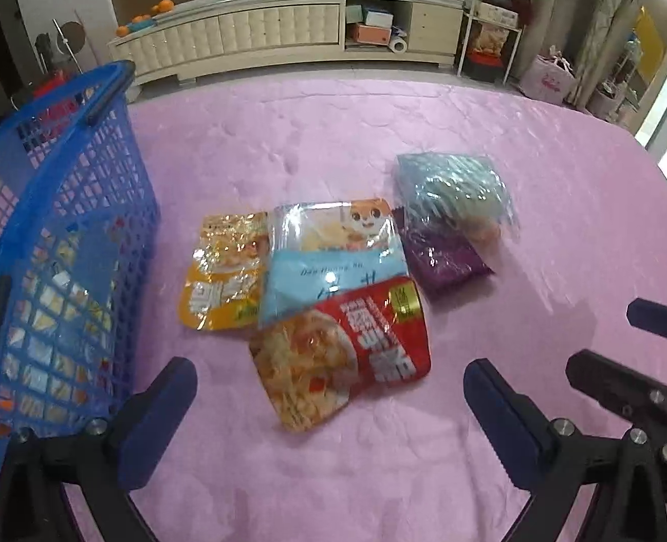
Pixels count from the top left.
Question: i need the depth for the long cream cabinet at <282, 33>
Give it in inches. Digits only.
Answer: 43.7

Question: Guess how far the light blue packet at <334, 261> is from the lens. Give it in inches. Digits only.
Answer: 6.7

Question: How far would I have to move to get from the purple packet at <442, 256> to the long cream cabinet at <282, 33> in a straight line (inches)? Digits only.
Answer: 56.2

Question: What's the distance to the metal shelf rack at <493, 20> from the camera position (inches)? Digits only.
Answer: 39.1

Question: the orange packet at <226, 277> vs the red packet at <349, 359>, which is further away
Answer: orange packet

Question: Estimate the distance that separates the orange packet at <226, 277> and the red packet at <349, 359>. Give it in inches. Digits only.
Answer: 3.8

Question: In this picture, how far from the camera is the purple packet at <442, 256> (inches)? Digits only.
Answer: 8.0

